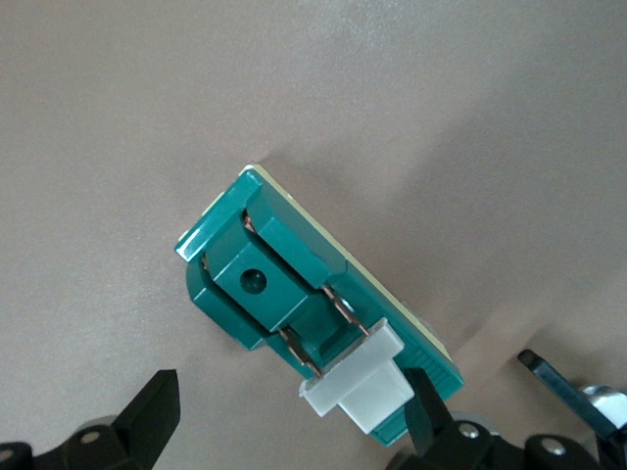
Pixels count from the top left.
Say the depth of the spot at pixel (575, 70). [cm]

15.0

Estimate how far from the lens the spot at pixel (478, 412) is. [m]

0.182

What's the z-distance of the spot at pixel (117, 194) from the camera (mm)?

163

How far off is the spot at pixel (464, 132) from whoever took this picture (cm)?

15.5

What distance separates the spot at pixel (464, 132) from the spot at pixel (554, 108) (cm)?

3.8

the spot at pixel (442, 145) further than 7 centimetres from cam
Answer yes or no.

Yes.

